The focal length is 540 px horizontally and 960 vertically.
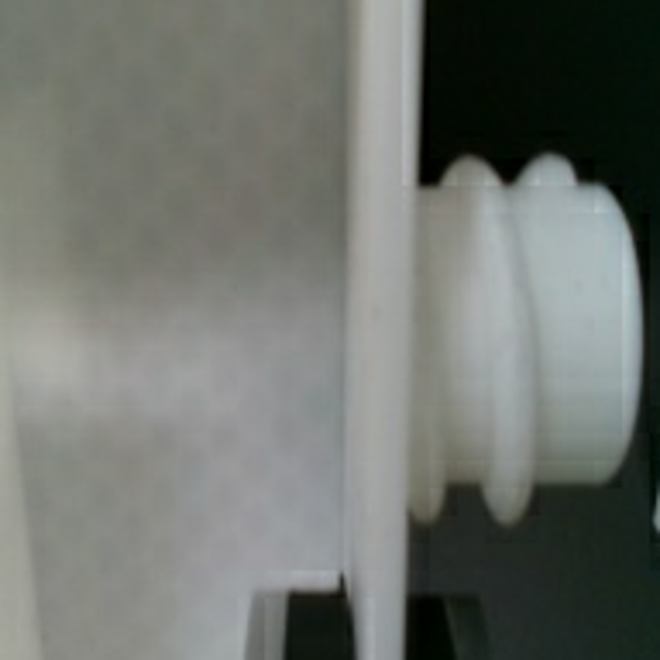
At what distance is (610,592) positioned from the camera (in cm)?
10.8

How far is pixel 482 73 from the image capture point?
0.090m

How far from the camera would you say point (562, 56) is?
0.090 meters

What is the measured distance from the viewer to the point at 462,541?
0.105 m

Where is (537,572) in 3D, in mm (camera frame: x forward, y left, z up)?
(107, -41, -27)

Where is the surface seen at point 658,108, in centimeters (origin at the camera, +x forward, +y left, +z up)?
(9.1, -5.5, 2.1)

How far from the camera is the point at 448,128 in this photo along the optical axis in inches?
3.59

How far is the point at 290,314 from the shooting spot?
105 mm

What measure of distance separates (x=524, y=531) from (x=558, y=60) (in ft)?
0.161

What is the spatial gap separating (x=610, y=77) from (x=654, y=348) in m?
0.029

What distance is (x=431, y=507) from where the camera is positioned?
0.291ft

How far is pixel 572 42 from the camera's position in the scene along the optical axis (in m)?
0.089

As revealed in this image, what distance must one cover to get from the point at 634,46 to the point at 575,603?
5.9cm

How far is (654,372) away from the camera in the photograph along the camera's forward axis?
0.099 m

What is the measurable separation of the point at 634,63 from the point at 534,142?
0.056 feet

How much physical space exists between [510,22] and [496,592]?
0.197 ft

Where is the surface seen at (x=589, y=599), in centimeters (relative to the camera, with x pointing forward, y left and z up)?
(10.8, -5.1, -3.0)

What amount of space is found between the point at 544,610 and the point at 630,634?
1.8 cm
